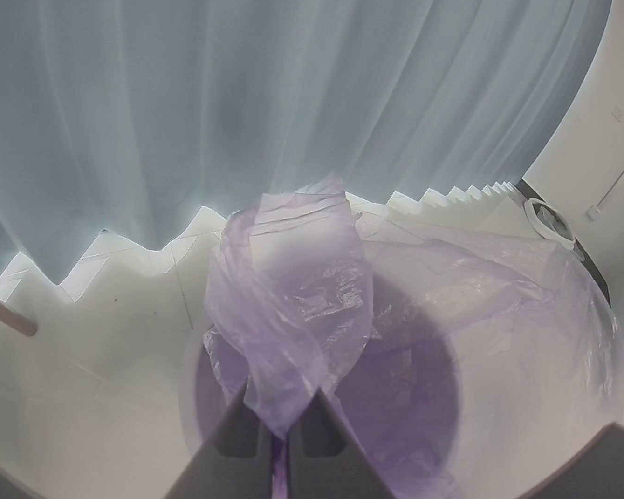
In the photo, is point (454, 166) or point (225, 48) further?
point (454, 166)

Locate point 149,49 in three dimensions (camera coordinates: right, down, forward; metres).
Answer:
(-0.160, -0.210, 0.165)

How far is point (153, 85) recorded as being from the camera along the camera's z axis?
0.20m

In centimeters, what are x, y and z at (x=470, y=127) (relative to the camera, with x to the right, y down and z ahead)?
(48.6, -35.0, 61.4)

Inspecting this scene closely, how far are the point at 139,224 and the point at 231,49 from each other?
294 millimetres

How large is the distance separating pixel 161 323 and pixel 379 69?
1.834ft

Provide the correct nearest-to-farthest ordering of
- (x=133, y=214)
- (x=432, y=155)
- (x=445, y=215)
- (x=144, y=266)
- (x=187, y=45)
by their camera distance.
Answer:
(x=187, y=45), (x=133, y=214), (x=144, y=266), (x=432, y=155), (x=445, y=215)

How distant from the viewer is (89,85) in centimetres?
16.0

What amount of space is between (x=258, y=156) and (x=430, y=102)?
41.0cm

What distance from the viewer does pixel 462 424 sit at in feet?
0.50

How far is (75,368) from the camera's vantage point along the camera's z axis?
23.7 centimetres

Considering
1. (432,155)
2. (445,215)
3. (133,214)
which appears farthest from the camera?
(445,215)

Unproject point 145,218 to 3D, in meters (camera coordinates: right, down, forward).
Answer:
(-0.249, -0.045, 0.306)

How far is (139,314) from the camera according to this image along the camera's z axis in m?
0.33

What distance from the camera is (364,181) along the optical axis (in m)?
0.62

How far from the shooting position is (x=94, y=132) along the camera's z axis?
0.666 feet

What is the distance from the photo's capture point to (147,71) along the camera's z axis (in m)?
0.18

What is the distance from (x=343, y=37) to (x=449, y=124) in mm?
401

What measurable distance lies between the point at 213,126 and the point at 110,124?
166mm

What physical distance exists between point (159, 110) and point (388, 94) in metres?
0.37

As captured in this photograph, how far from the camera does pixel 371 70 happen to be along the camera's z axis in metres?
0.35

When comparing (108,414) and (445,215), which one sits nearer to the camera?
(108,414)

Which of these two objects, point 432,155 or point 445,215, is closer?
point 432,155
